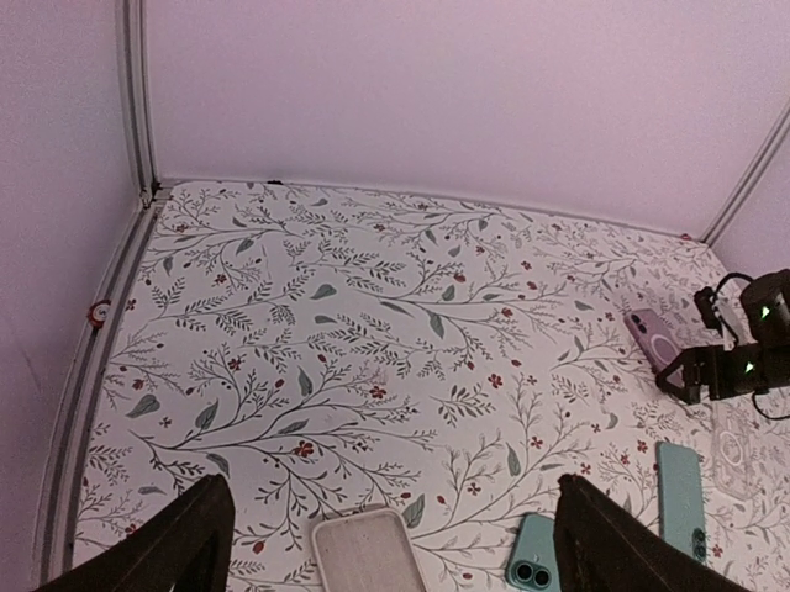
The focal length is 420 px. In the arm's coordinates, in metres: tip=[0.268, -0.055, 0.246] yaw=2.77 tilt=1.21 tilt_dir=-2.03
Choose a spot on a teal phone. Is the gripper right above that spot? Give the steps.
Teal phone: pixel (531, 570)
Going straight down, the gripper lands at: (322, 574)
Gap right in the picture ≈ 0.171 m
Gap up in the picture ≈ -0.001 m
Picture right, in the arm's axes = (cos(yaw), sin(yaw)) = (cos(2.77), sin(2.77)) = (-0.932, 0.363)
Picture up, in the arm's axes = (-sin(yaw), cos(yaw)) = (-0.363, -0.932)
Move = gap right × picture right + gap up × picture up = 0.171 × (-0.932, 0.363) + (-0.001) × (-0.363, -0.932) = (-0.159, 0.063) m
New position = tip + move = (0.268, -0.055) + (-0.159, 0.063) = (0.109, 0.008) m
Length of the move = √((-0.159)² + 0.063²) = 0.171 m
Lined up (within 0.02 m)? 0.171 ≥ 0.02, so no
